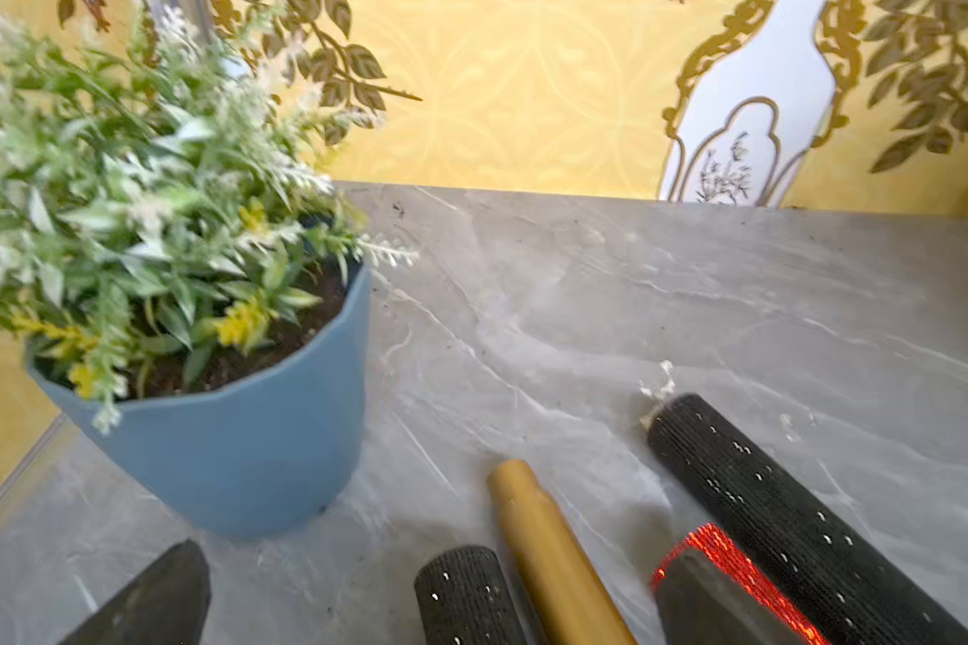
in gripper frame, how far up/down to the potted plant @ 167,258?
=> up by 3.5 cm
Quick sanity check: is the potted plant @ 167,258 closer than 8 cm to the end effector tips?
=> no
